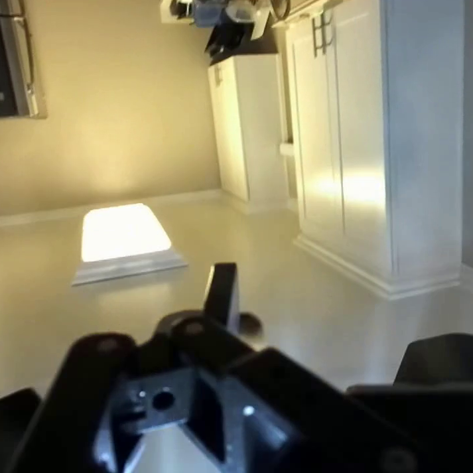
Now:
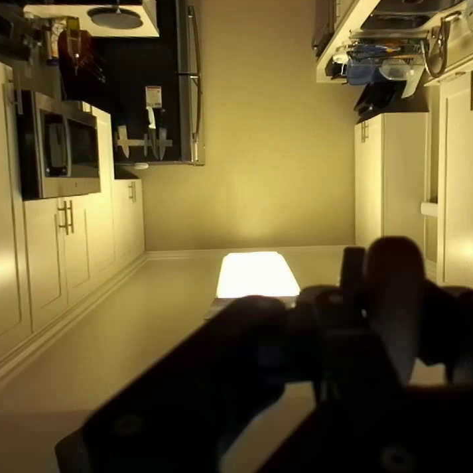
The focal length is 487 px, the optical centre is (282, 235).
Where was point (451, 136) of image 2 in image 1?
[300, 79]
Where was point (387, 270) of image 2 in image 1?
moved
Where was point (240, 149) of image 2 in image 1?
[86, 98]
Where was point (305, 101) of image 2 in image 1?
[152, 42]
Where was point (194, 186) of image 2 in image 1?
[38, 141]
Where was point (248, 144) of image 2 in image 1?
[95, 92]
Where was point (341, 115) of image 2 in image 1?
[193, 56]
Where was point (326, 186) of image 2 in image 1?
[185, 132]
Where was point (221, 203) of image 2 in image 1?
[72, 159]
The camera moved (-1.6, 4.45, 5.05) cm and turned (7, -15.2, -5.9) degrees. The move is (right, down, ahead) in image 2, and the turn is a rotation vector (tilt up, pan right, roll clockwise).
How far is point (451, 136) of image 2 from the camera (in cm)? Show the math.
Same point in image 1: (300, 79)
Lens distortion: small
Corrected for the turn = (300, 79) rotated by (-7, 15.2, 5.9) degrees = (445, 146)
Shift in y = 146 - 136 = 10 px
Pixels from centre = 146 - 235 = -89 px
Depth = (focal length * move down - pixels from centre * move ahead) / shift = (487 * 4.45 - (-89) * 5.05) / 10 = (2167.15 - (-449.45)) / 10 = 2616.6 / 10 = 261.7 cm
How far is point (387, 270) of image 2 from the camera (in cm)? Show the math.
Same point in image 1: it moved, so can't triangulate
Depth by eye ≈ 13.1 cm
